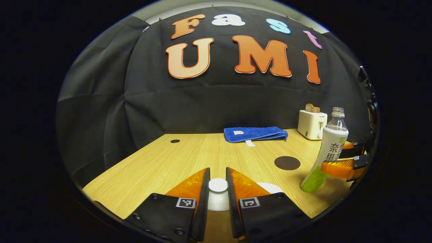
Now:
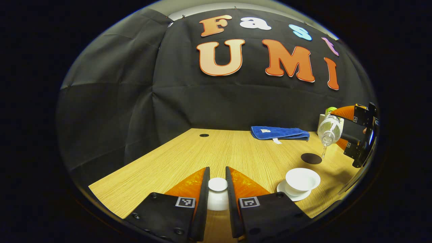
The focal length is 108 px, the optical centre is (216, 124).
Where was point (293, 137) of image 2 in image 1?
[268, 138]
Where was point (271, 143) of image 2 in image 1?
[243, 147]
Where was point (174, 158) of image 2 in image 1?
[140, 167]
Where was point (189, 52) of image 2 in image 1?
[159, 56]
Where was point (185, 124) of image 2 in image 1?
[159, 130]
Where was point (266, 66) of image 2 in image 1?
[236, 64]
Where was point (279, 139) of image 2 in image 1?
[253, 140]
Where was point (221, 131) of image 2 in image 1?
[193, 136]
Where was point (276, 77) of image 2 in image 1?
[247, 75]
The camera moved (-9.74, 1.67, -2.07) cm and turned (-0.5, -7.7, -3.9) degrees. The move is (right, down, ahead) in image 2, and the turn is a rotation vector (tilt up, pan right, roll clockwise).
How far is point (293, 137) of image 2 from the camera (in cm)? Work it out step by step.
In image 1: (268, 138)
Lens distortion: too large to triangulate
Depth ≈ 51.8 cm
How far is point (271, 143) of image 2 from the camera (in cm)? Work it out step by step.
In image 1: (243, 147)
Lens distortion: too large to triangulate
Depth ≈ 50.7 cm
